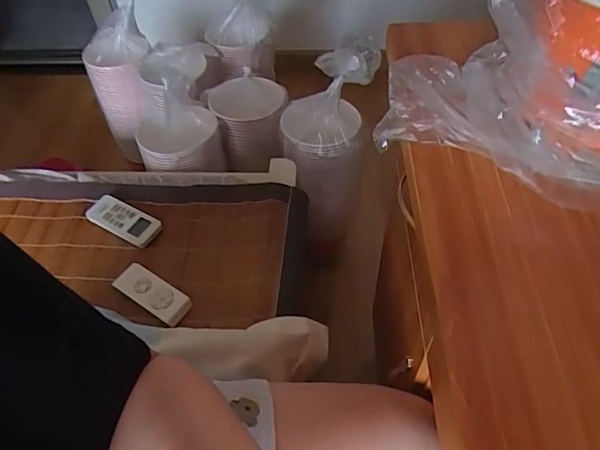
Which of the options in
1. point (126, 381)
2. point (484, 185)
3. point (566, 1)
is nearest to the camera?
point (566, 1)

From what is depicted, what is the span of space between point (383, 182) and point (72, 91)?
3.744ft

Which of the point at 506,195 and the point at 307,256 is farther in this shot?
the point at 307,256

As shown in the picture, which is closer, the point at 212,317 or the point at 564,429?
the point at 564,429

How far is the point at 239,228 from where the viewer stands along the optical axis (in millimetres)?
746

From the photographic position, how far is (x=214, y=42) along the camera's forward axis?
3.326ft

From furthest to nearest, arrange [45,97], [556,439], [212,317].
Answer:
[45,97] > [212,317] > [556,439]

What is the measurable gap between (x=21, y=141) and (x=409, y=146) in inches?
66.12

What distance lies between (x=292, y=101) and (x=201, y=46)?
0.283 m

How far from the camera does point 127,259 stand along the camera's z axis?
0.732 m

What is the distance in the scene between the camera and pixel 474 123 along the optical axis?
1.285 feet

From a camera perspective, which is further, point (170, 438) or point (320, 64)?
point (320, 64)

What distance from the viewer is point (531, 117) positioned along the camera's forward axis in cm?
35.4

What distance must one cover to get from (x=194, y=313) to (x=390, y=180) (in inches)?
20.64

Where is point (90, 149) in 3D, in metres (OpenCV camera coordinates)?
(-0.726, -0.263, 1.598)

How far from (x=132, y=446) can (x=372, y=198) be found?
856mm

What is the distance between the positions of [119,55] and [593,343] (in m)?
1.068

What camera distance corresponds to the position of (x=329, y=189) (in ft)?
3.309

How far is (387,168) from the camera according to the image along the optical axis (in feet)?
3.123

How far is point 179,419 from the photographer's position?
0.908 ft

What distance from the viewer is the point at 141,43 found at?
1.087m

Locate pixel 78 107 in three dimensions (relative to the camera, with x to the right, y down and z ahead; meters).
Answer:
(-0.747, -0.397, 1.555)

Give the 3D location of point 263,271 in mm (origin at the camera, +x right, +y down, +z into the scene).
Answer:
(-56, 71, 700)
